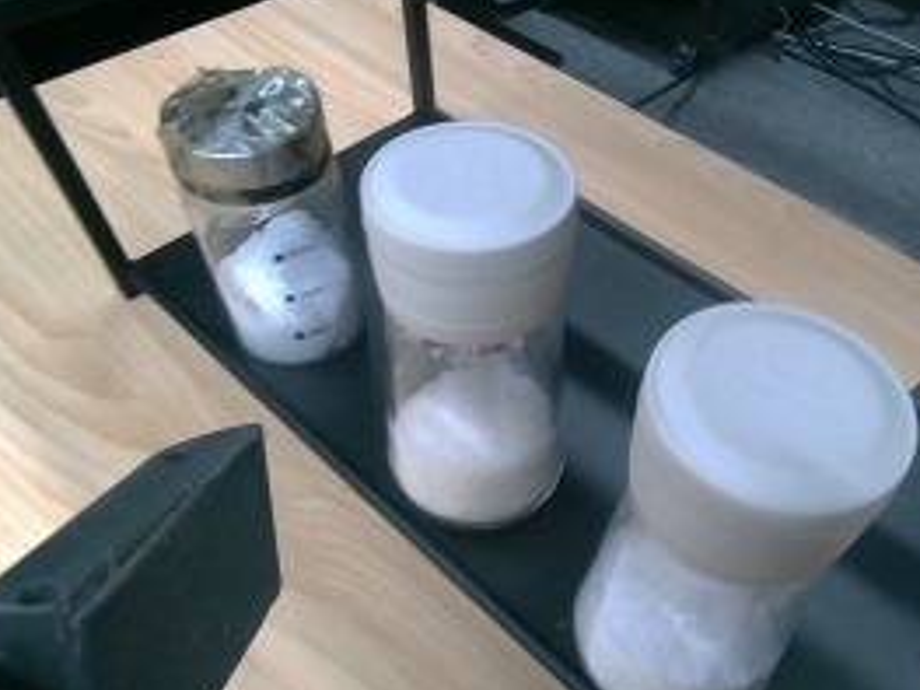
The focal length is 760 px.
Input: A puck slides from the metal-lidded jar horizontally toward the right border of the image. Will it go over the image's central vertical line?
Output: Yes.
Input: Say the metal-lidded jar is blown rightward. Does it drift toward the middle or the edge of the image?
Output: The middle.
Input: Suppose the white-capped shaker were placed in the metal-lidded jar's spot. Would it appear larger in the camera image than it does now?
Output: No.
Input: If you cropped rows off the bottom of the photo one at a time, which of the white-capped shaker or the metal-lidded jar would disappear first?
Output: The white-capped shaker.
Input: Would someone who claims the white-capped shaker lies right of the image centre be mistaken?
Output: No.
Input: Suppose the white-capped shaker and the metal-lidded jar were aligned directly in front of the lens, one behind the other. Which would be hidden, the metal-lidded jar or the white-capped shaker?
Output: The metal-lidded jar.
